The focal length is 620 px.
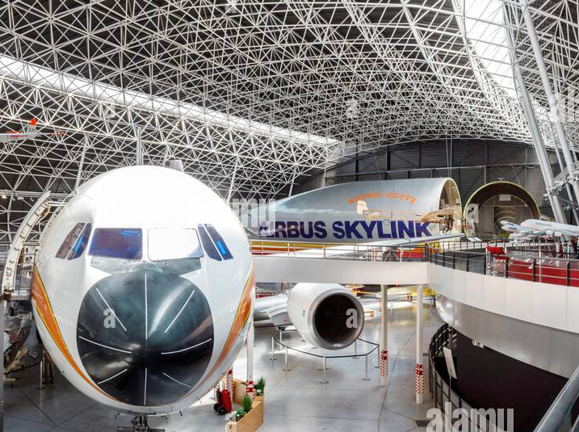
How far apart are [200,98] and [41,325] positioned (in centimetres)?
4264

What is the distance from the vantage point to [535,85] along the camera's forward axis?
159ft

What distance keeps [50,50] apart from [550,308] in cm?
3446

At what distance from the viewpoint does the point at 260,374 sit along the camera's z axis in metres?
25.9

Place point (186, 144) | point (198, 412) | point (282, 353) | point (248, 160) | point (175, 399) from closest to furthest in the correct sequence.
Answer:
point (175, 399) < point (198, 412) < point (282, 353) < point (186, 144) < point (248, 160)

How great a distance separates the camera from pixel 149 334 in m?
7.67

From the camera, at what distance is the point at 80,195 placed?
411 inches

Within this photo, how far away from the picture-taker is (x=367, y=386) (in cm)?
2474

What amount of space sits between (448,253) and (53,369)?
54.2 ft

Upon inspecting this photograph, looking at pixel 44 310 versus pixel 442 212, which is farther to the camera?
pixel 442 212

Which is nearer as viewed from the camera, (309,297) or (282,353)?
(309,297)

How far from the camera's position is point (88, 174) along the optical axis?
59.0 meters

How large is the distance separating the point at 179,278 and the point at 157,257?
48 cm

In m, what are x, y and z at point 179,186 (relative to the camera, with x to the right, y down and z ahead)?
(-1.84, -0.48, 10.32)

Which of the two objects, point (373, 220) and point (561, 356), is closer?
point (561, 356)

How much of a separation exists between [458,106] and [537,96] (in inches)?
301

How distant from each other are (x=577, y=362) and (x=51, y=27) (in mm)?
32402

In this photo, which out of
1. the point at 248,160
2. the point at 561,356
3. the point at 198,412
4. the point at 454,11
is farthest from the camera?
the point at 248,160

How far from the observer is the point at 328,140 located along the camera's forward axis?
73674 millimetres

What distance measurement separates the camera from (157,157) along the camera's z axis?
6161cm

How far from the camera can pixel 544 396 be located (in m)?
17.2

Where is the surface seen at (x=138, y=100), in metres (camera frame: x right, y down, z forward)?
(-12.02, -9.12, 49.18)

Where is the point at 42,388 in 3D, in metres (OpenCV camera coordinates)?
(-9.67, 6.76, 23.31)
